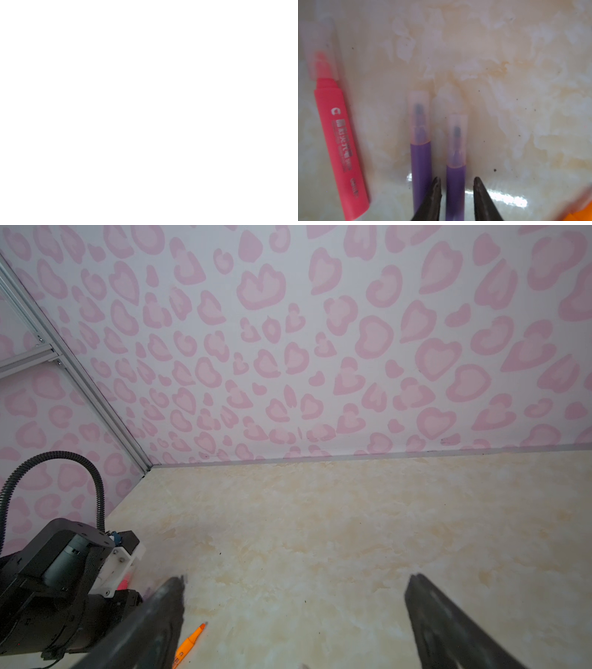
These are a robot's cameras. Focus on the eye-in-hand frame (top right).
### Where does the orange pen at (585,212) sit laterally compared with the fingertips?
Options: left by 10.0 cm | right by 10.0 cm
right by 10.0 cm

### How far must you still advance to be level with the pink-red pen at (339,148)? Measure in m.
0.011 m

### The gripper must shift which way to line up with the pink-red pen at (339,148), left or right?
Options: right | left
left

